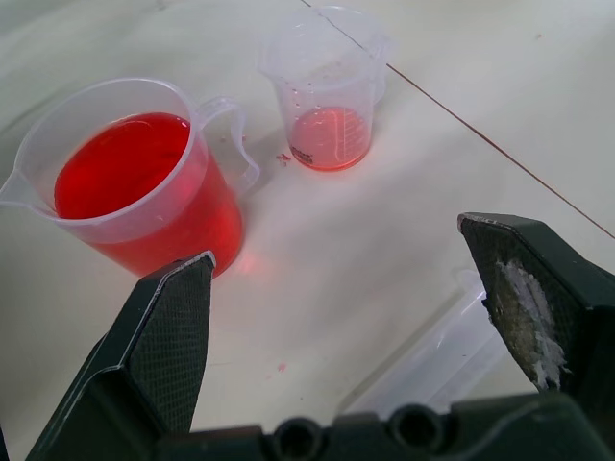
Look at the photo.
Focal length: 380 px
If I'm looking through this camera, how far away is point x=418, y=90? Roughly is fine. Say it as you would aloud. Three hundred nine millimetres
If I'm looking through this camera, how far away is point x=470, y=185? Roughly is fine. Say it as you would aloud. Two hundred sixty-three millimetres
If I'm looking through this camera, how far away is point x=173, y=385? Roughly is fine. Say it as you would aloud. Seventy millimetres
